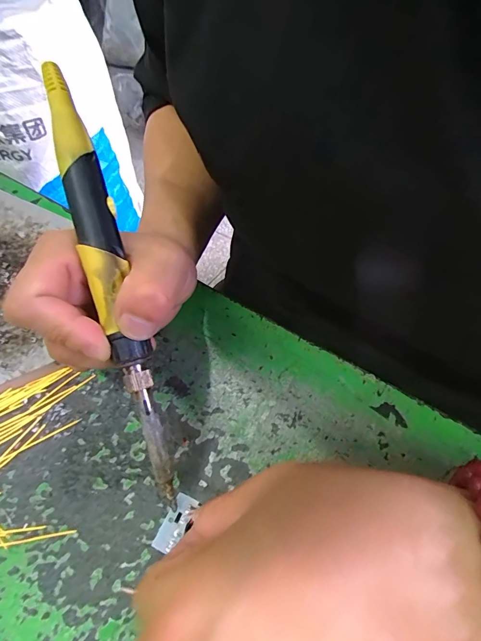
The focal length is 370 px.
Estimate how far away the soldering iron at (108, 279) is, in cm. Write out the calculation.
Opposite edges: (48, 61), (167, 500)
Physical size across the view ~ 21.0 cm
Size in the image = sqrt((167 - 48)**2 + (500 - 61)**2) = 455 px
Distance from the camera = focal length * physical size / size in the image = 370 * 21.0 / 455 = 17.1 cm
